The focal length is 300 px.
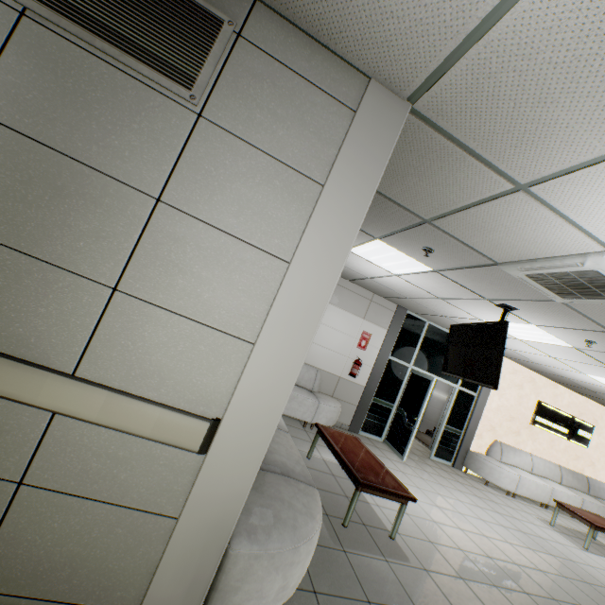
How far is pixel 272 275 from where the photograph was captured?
5.47 ft

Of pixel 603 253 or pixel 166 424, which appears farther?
pixel 603 253

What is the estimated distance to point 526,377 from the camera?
8.67 m

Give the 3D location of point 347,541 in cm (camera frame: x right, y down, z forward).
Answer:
(46, 243, 308)

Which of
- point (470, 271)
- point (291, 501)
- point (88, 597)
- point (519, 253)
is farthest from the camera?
point (470, 271)

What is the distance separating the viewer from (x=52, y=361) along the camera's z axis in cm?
141

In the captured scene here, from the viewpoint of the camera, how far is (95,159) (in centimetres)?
143

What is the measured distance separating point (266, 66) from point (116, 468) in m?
2.21

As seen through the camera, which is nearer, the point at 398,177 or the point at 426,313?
the point at 398,177

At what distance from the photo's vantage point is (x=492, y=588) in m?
3.34

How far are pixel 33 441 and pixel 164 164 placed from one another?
1.45 metres

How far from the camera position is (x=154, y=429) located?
1479mm

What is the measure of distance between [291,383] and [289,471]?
1.42 metres

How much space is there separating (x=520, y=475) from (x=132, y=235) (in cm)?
991

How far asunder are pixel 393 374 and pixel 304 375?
2.45m

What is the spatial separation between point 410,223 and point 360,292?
13.5 ft

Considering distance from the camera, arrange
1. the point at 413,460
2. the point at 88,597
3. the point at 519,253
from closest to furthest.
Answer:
the point at 88,597
the point at 519,253
the point at 413,460

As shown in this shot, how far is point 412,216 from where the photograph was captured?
307 cm

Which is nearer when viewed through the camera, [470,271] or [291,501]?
[291,501]

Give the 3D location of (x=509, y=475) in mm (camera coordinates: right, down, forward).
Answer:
(5142, 4299, 7496)

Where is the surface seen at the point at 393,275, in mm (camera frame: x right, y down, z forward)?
(1613, -476, 5348)

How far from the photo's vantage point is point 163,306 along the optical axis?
5.00 feet

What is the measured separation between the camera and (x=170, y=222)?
1523 mm
